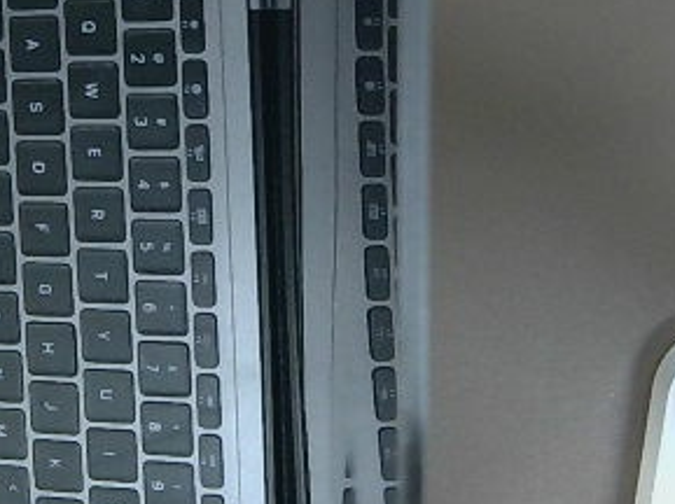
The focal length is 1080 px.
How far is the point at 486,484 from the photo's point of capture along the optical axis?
0.43 meters

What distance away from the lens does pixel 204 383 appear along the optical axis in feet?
1.19

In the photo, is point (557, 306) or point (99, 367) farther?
point (557, 306)

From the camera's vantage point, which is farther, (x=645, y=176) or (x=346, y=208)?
(x=645, y=176)

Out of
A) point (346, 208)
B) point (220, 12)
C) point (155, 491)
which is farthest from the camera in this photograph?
point (155, 491)

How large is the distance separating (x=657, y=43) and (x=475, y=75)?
7.0 cm

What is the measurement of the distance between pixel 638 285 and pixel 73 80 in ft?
0.73

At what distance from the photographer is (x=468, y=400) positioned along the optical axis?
419 mm

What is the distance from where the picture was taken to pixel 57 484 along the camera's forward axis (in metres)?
0.37

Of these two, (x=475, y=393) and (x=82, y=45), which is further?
(x=475, y=393)

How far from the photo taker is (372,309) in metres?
0.19

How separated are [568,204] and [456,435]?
9.7cm

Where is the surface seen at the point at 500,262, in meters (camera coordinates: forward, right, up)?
(0.410, 0.061, -0.004)

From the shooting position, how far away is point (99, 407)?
1.202 feet

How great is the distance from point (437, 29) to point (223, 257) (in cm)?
11.7

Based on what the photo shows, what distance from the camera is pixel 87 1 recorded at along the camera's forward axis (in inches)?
13.76

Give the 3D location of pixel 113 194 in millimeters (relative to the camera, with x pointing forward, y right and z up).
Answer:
(353, -73, 19)

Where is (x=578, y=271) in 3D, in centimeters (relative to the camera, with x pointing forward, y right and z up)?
(41.4, 9.1, -0.7)

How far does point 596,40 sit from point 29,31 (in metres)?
0.20

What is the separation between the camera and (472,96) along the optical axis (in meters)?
0.40

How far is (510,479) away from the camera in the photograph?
42.7 centimetres

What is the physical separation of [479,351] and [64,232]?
16.1 centimetres

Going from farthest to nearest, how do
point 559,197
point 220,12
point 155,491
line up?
point 559,197 → point 155,491 → point 220,12
